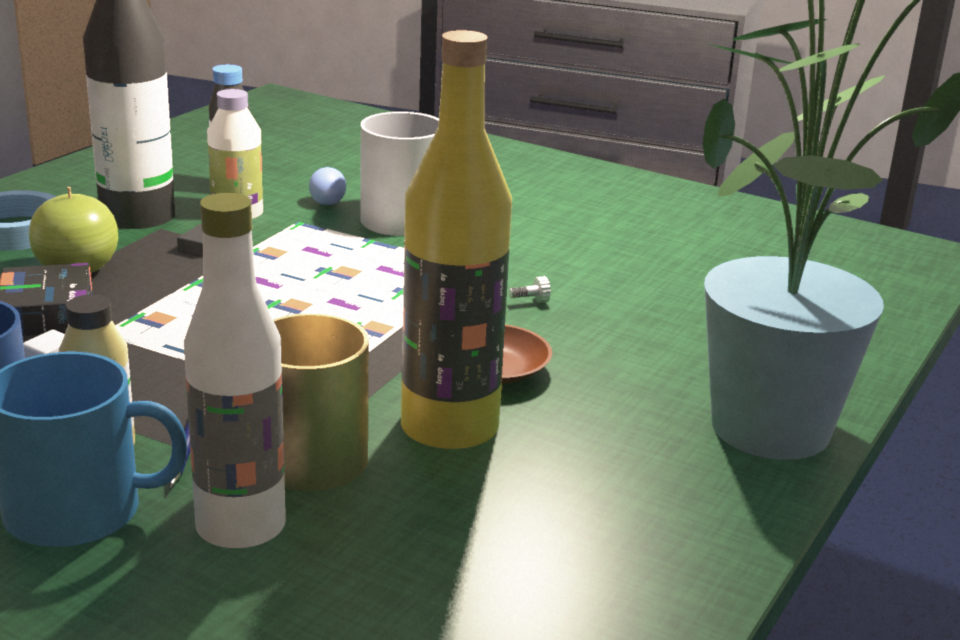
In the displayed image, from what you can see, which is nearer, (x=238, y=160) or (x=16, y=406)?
(x=16, y=406)

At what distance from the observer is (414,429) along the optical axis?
0.985 meters

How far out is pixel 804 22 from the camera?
919 mm

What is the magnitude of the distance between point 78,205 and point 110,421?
1.338 ft

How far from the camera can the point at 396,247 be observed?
130.9 centimetres

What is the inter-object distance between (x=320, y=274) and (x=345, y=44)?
8.302 feet

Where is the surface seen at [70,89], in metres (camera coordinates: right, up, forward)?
(-0.993, 0.559, 3.185)

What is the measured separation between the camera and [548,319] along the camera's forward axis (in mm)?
1181

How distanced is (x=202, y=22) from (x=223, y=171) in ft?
8.518

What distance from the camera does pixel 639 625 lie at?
808 millimetres

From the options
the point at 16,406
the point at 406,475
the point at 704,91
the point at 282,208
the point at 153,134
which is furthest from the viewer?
the point at 704,91

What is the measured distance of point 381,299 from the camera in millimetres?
1201

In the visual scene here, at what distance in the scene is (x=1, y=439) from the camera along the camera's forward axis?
827mm

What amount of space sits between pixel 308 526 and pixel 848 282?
0.442 meters

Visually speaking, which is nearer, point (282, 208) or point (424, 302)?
point (424, 302)

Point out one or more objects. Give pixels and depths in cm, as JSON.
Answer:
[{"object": "bottle", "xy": [235, 149], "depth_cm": 132.0}]

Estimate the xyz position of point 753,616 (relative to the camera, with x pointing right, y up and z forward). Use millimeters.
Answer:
(171, -185, 821)

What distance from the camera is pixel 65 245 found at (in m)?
1.175
